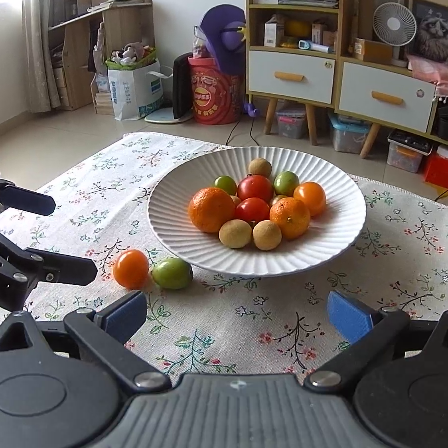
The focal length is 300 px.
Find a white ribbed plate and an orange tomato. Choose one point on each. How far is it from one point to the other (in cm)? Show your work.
White ribbed plate: pixel (343, 208), depth: about 26.9 cm
Orange tomato: pixel (131, 268), depth: about 24.0 cm
Gap in the image plane: about 19.8 cm
Depth gap = 26.9 - 24.0 = 2.9 cm
Straight-line distance = sqrt(gap in the image plane^2 + depth gap^2) = sqrt(19.8^2 + 2.9^2) = 20.0 cm
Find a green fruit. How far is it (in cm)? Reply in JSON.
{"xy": [172, 273], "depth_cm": 23.3}
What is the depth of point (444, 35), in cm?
80.5
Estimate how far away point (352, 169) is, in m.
1.056
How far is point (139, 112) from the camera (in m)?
1.512
